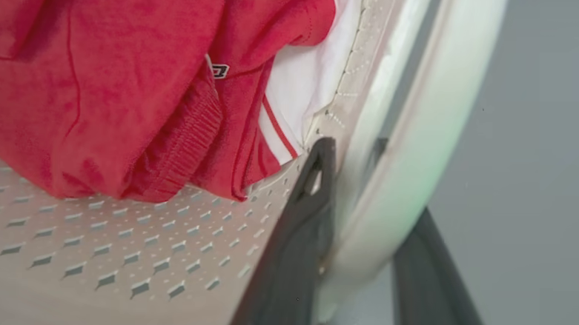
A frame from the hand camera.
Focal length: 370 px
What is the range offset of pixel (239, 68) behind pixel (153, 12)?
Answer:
0.030 meters.
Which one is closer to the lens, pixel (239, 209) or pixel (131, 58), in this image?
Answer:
Pixel (131, 58).
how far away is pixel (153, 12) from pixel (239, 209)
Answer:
0.117 meters.
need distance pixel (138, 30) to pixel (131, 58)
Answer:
0.015 meters.
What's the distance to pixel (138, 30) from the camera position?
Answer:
0.194 meters.
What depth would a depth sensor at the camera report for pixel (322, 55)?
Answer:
0.221 meters.
